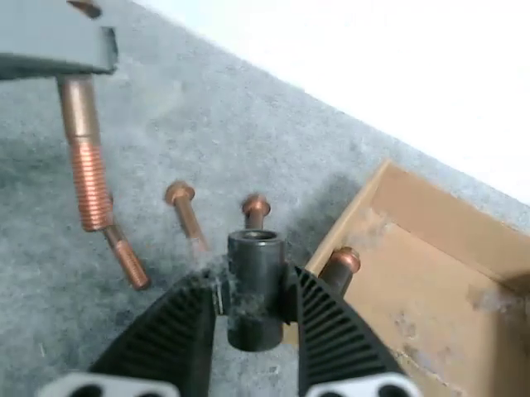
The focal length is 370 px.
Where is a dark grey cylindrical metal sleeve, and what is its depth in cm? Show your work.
Location: (257, 260)
Edges: (256, 230), (256, 351)
Span in the image = 351 - 230 = 121 px
Physical span ≈ 3.7 cm
Distance from the camera = focal length × physical span / span in the image = 370 × 3.7 / 121 = 11.3 cm
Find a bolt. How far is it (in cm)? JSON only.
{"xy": [179, 196], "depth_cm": 26.4}
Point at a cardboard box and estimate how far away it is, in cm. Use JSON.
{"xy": [440, 285], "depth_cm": 28.9}
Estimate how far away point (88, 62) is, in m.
0.103
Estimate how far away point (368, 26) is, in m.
0.426
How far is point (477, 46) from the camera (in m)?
0.389
